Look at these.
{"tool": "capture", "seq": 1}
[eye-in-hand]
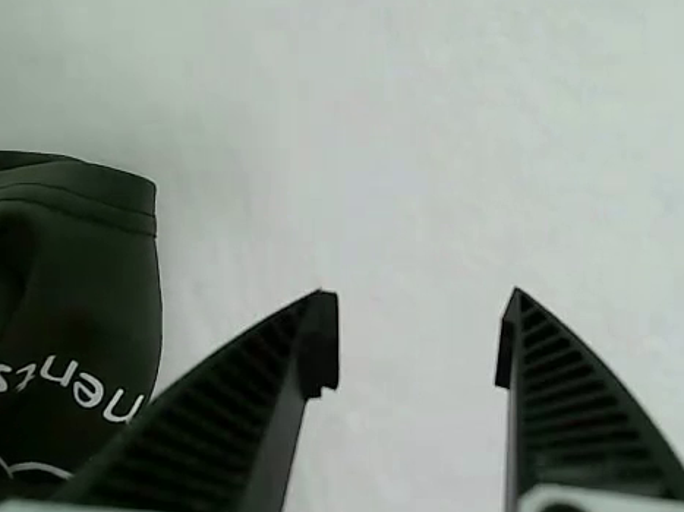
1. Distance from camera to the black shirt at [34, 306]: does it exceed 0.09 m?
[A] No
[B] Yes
[B]
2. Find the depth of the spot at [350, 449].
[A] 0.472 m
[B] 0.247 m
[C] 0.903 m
[B]
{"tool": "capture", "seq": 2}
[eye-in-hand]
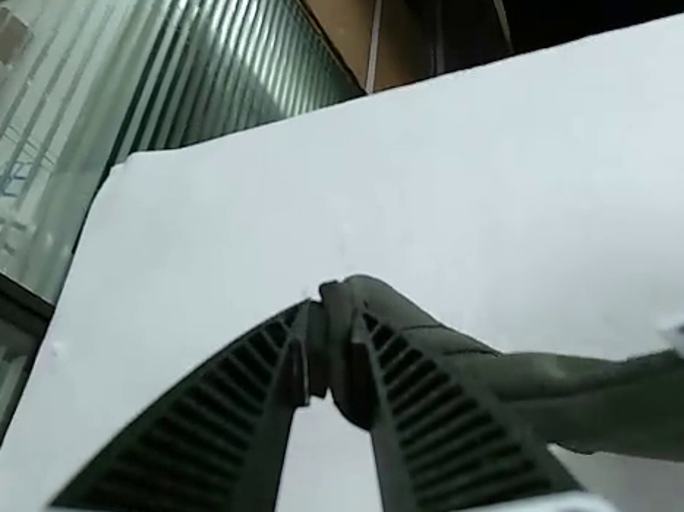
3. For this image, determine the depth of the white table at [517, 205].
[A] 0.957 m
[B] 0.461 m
[B]
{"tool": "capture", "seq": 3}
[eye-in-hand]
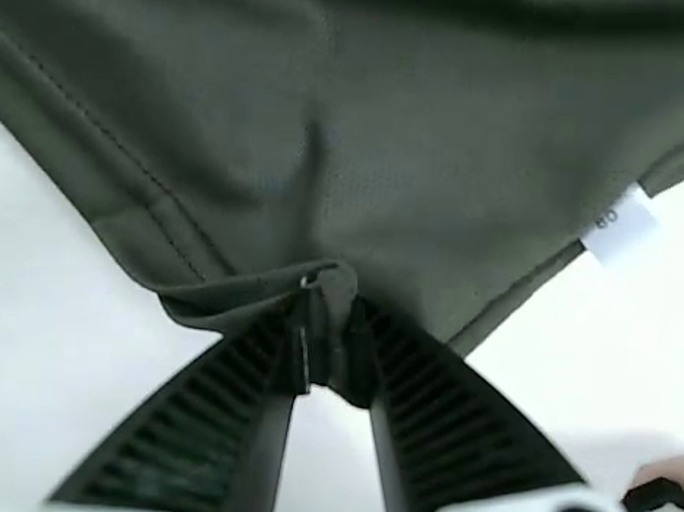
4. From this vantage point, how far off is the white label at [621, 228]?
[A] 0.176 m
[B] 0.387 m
[A]
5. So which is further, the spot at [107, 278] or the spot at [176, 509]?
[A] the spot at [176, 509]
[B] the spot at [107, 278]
[B]
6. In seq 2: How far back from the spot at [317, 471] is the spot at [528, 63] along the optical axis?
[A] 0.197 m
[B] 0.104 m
[B]
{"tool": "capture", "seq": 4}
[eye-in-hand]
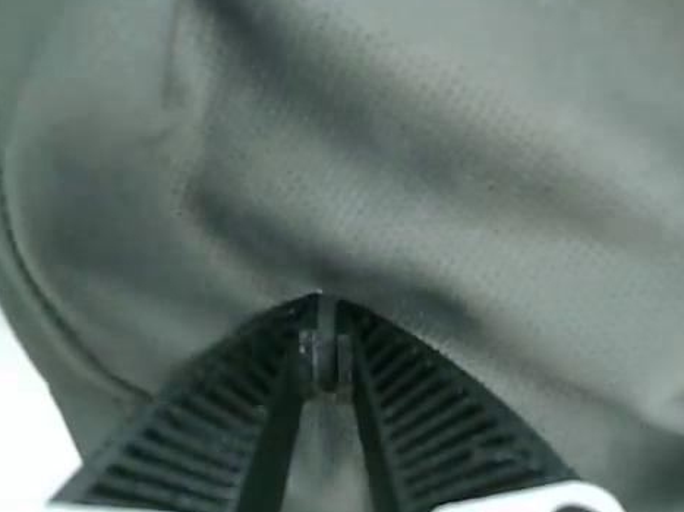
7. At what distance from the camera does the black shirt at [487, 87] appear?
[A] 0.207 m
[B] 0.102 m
[B]
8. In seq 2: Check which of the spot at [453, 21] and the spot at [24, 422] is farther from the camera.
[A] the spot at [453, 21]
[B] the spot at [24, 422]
[A]
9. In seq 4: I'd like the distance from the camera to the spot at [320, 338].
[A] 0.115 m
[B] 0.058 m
[A]
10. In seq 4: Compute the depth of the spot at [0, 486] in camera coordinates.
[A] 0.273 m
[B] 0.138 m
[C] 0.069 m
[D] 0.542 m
[B]
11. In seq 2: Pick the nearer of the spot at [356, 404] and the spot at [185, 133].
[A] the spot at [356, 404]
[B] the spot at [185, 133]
[A]
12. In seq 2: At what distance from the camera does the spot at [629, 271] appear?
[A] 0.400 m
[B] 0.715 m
[A]
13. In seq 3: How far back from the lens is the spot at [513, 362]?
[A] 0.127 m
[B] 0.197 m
[B]
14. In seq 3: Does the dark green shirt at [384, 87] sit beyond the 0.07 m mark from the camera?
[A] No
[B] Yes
[B]
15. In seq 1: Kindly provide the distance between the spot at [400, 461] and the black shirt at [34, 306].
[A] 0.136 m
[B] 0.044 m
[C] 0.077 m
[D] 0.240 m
[A]
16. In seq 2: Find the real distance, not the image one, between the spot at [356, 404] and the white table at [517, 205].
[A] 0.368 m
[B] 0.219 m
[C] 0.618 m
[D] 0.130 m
[A]
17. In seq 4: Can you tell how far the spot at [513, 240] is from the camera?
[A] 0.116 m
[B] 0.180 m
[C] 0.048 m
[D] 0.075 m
[A]
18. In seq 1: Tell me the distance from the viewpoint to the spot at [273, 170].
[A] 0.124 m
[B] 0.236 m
[B]
